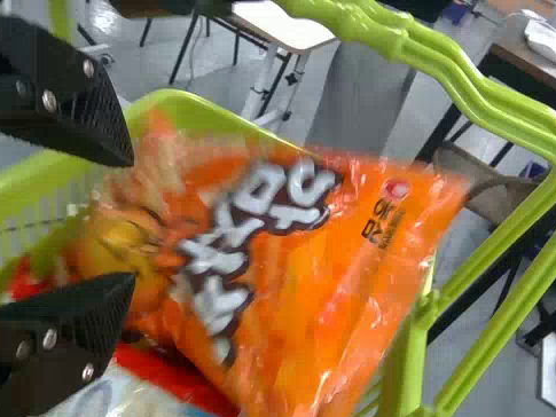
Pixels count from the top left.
Checking: how far is pixel (531,243) from my camera right now?
Answer:
Approx. 1073 mm
Pixel (130,79) — depth?
Answer:
Approx. 2166 mm
how far pixel (173,25) from pixel (102,354)
Answer:
Approx. 2893 mm
Distance from camera to pixel (94,120): does it exceed 300 mm?
Answer:
No
